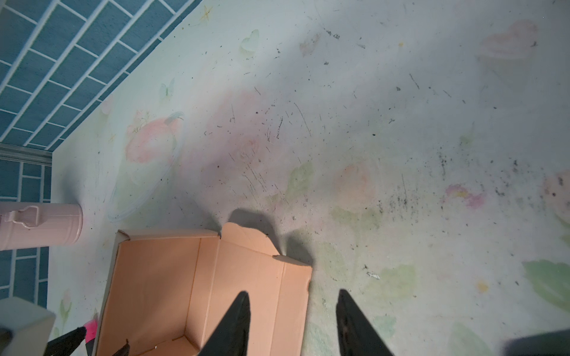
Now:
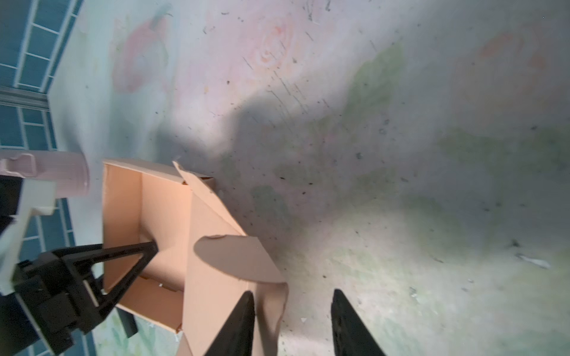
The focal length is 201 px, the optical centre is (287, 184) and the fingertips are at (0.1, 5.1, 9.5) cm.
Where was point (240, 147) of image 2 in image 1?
[222, 208]
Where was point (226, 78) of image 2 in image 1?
[216, 164]
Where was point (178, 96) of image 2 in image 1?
[181, 170]
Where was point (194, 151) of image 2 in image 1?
[189, 209]
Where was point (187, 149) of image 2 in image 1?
[183, 208]
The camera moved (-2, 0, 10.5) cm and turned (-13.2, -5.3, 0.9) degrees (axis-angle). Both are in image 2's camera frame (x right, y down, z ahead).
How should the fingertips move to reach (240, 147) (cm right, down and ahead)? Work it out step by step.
Same point in image 1: (222, 208)
Lens distortion: small, but non-square pixels can throw off triangulation
Estimated depth ≈ 20.1 cm
Right of the camera ≈ -4.8 cm
Down from the camera ≈ -3.5 cm
From the fingertips = (right, down, depth) - fingertips = (-4.8, -3.5, 20.1) - (0.1, 5.1, 9.5) = (-4.9, -8.6, 10.6) cm
Between the fingers? no
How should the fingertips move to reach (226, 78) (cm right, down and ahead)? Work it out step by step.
Same point in image 1: (216, 164)
Lens distortion: small, but non-square pixels can throw off triangulation
Estimated depth ≈ 20.4 cm
Right of the camera ≈ -6.3 cm
Down from the camera ≈ -10.1 cm
From the fingertips = (right, down, depth) - fingertips = (-6.3, -10.1, 20.4) - (0.1, 5.1, 9.5) = (-6.4, -15.2, 10.9) cm
Between the fingers? no
